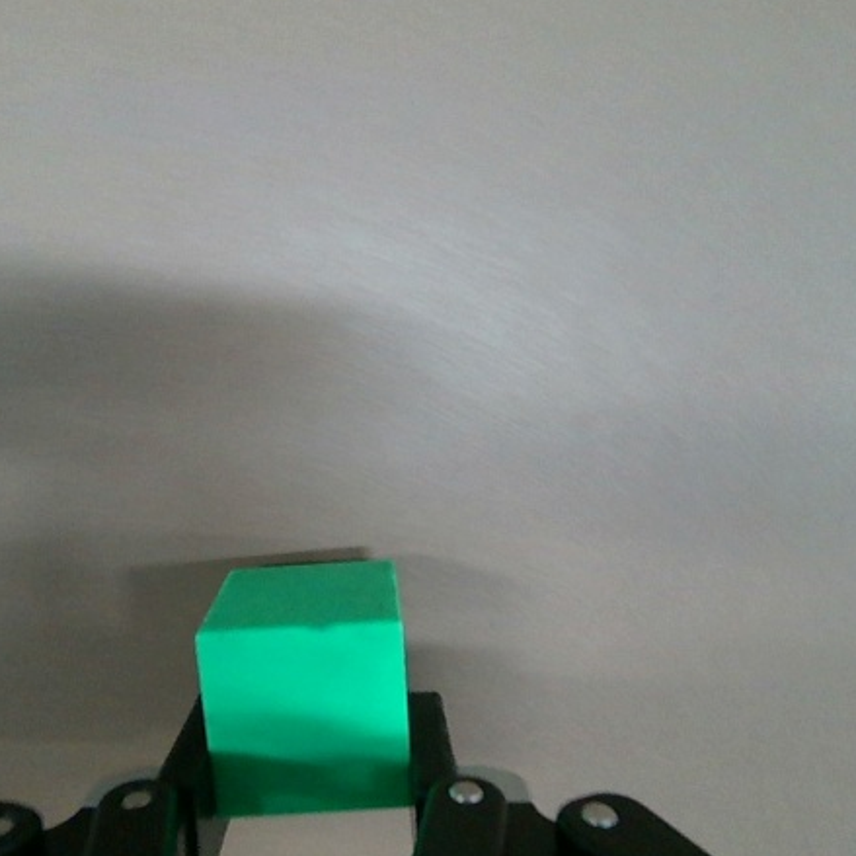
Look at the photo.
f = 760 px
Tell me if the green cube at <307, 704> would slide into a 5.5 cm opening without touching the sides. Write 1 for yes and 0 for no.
1
